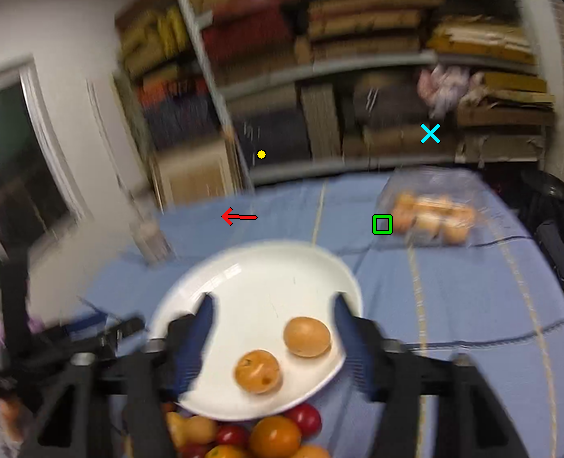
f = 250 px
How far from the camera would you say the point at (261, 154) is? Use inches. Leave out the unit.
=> 53.9
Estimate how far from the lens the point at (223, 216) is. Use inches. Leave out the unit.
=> 22.3
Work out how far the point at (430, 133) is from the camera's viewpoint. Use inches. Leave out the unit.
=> 40.4
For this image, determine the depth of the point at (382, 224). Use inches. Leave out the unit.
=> 15.2
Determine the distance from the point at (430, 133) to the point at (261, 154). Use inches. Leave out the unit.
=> 36.5
